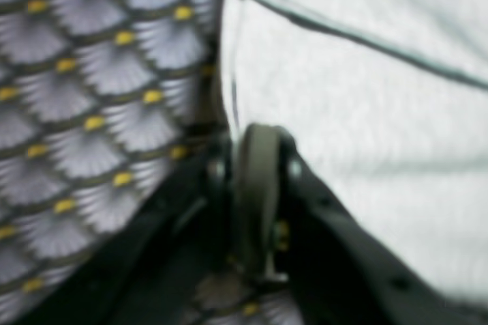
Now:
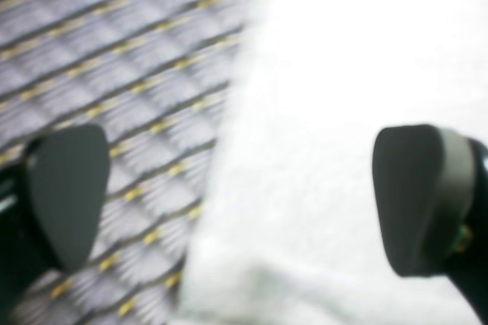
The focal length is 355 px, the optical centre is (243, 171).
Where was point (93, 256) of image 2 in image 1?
[9, 148]
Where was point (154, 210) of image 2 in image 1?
[89, 95]
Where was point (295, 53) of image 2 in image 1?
out of view
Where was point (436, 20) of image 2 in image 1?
out of view
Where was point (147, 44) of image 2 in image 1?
out of view
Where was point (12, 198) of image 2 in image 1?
on the gripper
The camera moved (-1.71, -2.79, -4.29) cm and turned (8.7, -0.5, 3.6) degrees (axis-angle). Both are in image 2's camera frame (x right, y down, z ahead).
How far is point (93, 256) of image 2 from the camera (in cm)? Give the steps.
Match in image 1: (9, 148)
Lens distortion: small
Corrected for the turn = (9, 148) rotated by (-8.7, 0.5, -3.6) degrees = (13, 217)
Parallax in x = 13 − 93 = -80 px
Pixels from centre = 13 − 243 = -230 px
Depth = (focal length × move right − pixels from centre × move ahead) / parallax = (355 × (-1.71) − (-230) × (-4.29)) / (-80) = (-607.05 − 986.7) / (-80) = -1593.75 / (-80) = 19.9 cm
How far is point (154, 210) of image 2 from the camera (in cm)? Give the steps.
Match in image 1: (89, 95)
Lens distortion: small
Corrected for the turn = (89, 95) rotated by (-8.7, 0.5, -3.6) degrees = (93, 160)
Parallax in x = 93 − 154 = -61 px
Pixels from centre = 93 − 243 = -150 px
Depth = (focal length × move right − pixels from centre × move ahead) / parallax = (355 × (-1.71) − (-150) × (-4.29)) / (-61) = (-607.05 − 643.5) / (-61) = -1250.55 / (-61) = 20.5 cm
